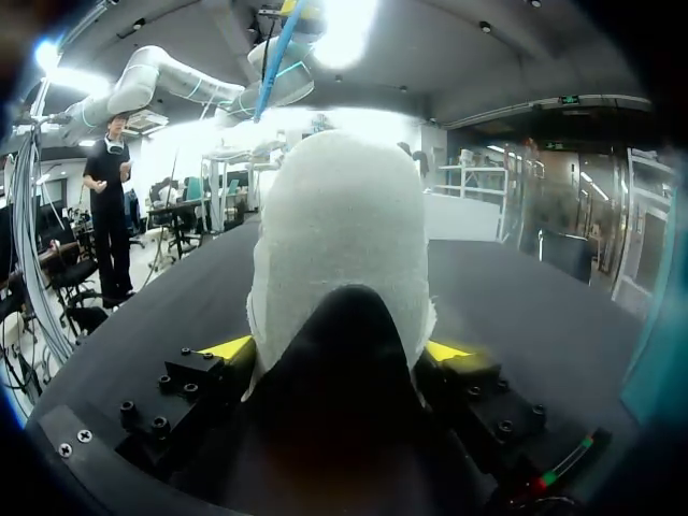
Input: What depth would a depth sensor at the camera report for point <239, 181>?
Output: approx. 3.59 metres
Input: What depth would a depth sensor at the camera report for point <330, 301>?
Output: approx. 0.07 metres
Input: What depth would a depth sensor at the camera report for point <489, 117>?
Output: approx. 2.90 metres
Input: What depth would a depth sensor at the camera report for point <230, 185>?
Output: approx. 3.32 metres
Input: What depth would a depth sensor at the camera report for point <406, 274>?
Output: approx. 0.08 metres
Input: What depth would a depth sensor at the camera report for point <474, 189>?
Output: approx. 3.31 metres
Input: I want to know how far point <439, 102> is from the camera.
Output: approx. 3.63 metres
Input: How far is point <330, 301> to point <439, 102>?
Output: approx. 5.39 metres
